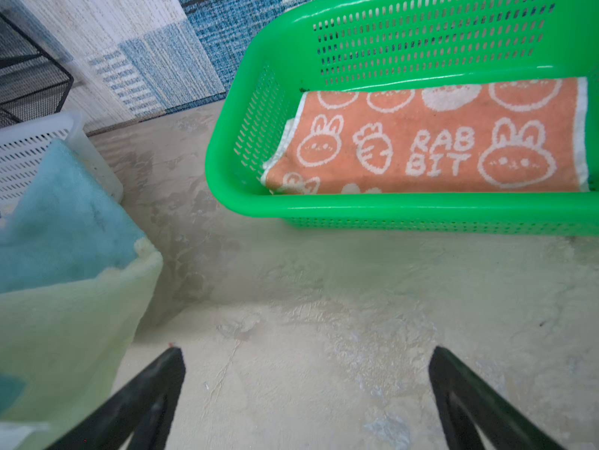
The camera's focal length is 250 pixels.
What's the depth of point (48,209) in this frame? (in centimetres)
25.7 centimetres.
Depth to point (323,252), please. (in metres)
0.260 metres.
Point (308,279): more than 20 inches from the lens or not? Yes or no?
No.
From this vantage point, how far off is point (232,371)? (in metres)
0.234 metres.
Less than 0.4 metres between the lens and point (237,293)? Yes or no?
Yes.
